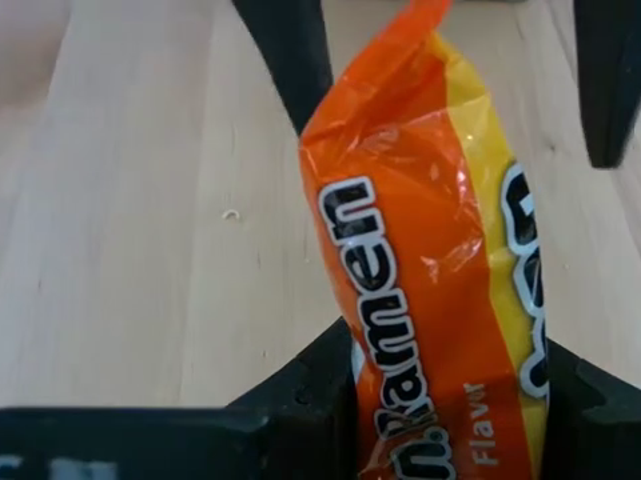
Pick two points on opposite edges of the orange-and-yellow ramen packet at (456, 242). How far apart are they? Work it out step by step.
Physical size ≈ 3.1 cm
Edge pixels: (327, 266), (535, 228)
Apparent size = sqrt((535 - 327)^2 + (266 - 228)^2) = 211 px
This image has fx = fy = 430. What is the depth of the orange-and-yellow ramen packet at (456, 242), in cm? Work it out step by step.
Depth = focal length * physical size / apparent size = 430 * 3.1 / 211 = 6.3 cm
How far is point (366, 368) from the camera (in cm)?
6.2
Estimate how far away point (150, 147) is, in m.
0.248
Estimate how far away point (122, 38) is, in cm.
28.1
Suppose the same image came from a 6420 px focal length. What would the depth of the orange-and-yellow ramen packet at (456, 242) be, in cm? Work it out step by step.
Depth = focal length * physical size / apparent size = 6420 * 3.1 / 211 = 94.3 cm
